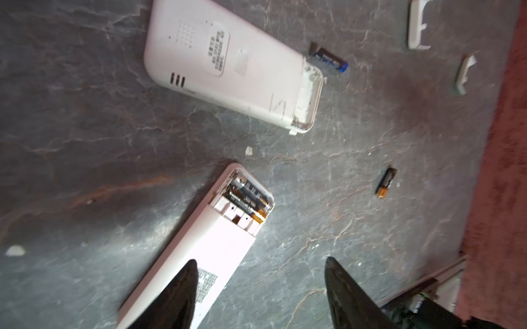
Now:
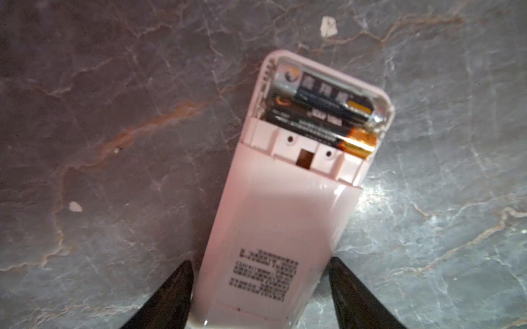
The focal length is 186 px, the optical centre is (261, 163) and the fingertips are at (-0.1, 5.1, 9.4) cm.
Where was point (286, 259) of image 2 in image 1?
[212, 274]
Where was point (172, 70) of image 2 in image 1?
[157, 154]
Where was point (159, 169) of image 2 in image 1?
[126, 217]
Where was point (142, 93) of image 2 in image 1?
[128, 164]
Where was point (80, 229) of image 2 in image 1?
[12, 274]
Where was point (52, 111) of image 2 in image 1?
[26, 165]
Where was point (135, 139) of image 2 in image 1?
[111, 195]
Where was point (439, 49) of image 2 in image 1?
[289, 169]
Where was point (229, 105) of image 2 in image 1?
[190, 180]
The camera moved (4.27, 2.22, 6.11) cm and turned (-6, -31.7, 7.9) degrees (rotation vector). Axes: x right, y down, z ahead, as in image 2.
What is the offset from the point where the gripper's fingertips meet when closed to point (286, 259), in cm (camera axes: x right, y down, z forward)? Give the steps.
In image 1: (212, 274)
Lens distortion: small
With the camera's turn undone = (212, 274) rotated by (6, 31.7, -7.9) degrees = (332, 250)
Shift in x = 332 - 286 = 46 px
Pixels from centre = 332 - 261 = 71 px
Depth = (focal length * move right - pixels from centre * move ahead) / shift = (186 * 4.27 - 71 * 6.11) / 46 = (794.22 - 433.81) / 46 = 360.41 / 46 = 7.8 cm
Right of the camera ~ 1.1 cm
Down from the camera ~ 3.8 cm
Offset = (right, down, depth) - fingertips = (1.1, 3.8, 7.8) - (-0.1, 5.1, 9.4) = (1.2, -1.3, -1.6) cm
Between the fingers? no
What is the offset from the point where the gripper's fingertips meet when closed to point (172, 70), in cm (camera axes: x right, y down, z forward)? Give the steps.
In image 1: (157, 154)
Lens distortion: small
With the camera's turn undone = (157, 154) rotated by (6, 31.7, -7.9) degrees = (267, 142)
Shift in x = 267 - 172 = 95 px
Pixels from centre = 267 - 261 = 6 px
Depth = (focal length * move right - pixels from centre * move ahead) / shift = (186 * 4.27 - 6 * 6.11) / 95 = (794.22 - 36.66) / 95 = 757.56 / 95 = 8.0 cm
Right of the camera ~ -3.8 cm
Down from the camera ~ -3.8 cm
Offset = (right, down, depth) - fingertips = (-3.8, -3.8, 8.0) - (-0.1, 5.1, 9.4) = (-3.7, -8.9, -1.4) cm
Between the fingers? no
